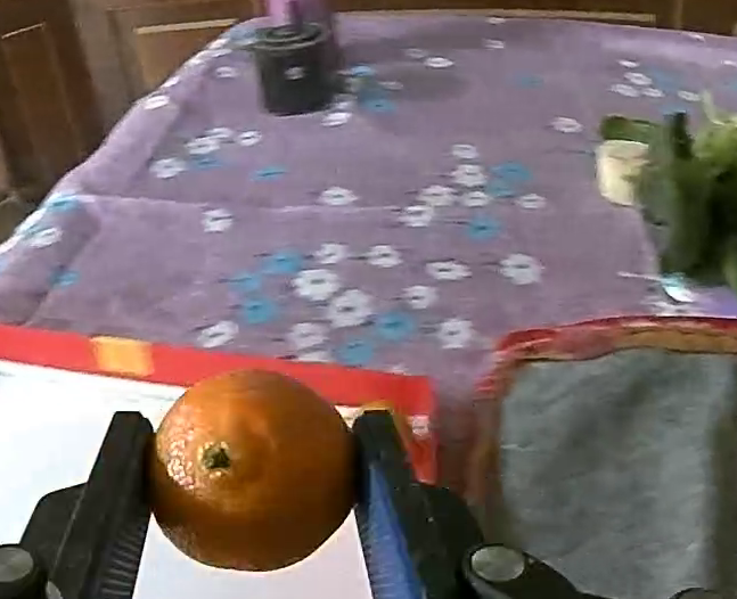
Of the point at (475, 81) and the point at (713, 416), the one farther from the camera is the point at (475, 81).
The z-distance from the camera to the point at (47, 461) is 26.3 centimeters.
Between the point at (475, 81) and the point at (267, 142), the distance is 19.3 centimeters.
Looking at the point at (665, 415) and the point at (197, 211), the one further back is the point at (197, 211).
